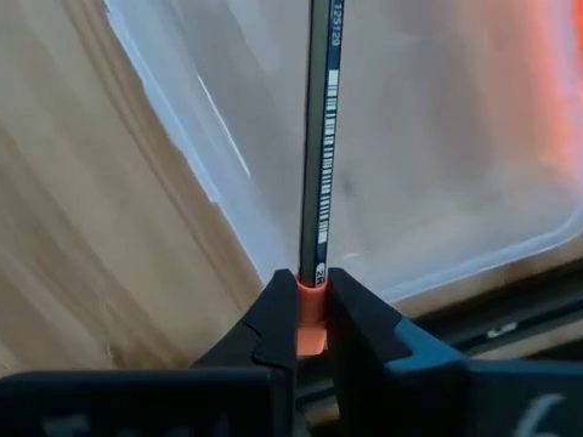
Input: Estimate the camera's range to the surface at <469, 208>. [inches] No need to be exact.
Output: Approximately 8in.
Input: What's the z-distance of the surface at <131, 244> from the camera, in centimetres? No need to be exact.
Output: It's 20cm away.
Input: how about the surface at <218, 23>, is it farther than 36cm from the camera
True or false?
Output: false
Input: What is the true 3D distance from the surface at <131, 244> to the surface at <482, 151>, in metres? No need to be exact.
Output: About 0.17m apart.
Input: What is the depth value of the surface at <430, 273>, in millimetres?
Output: The surface at <430, 273> sits about 210mm away.
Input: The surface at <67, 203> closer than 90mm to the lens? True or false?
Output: false
